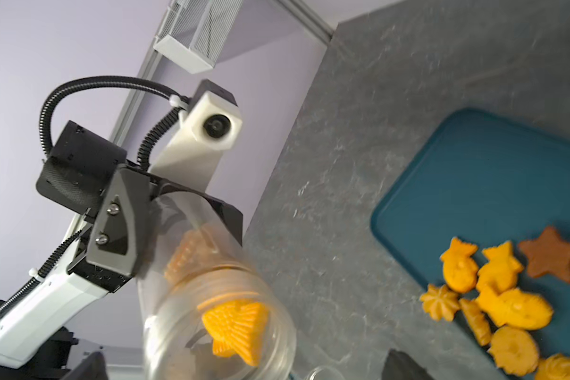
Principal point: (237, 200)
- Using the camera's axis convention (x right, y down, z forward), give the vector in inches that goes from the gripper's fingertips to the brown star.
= (11.9, 0.3, 8.6)
